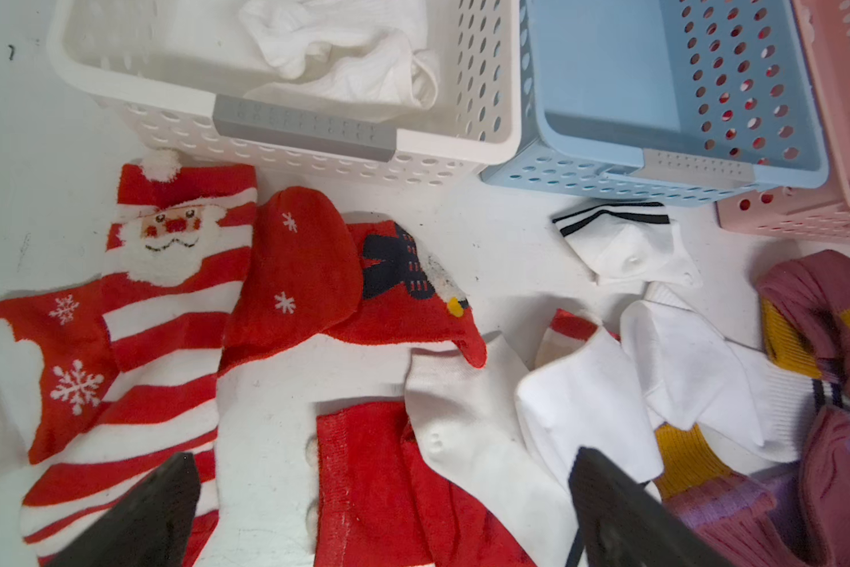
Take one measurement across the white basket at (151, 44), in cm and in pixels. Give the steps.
Real span ≈ 20.8 cm
Opposite edges: (48, 50), (517, 50)
Span in pixels = 517 − 48 = 469 px
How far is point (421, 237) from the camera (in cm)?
25.9
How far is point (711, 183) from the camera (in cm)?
22.9
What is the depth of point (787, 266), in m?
0.304
